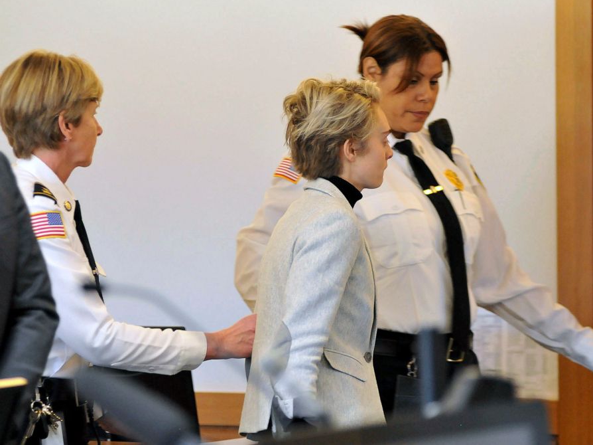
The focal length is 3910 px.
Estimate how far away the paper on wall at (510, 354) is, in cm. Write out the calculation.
Edge pixels: (473, 333), (558, 388)
Physical size ≈ 21.2 cm
Size in the image = √((558 − 473)² + (388 − 333)²) = 101 px
Depth = focal length × physical size / size in the image = 3910 × 21.2 / 101 = 820.7 cm
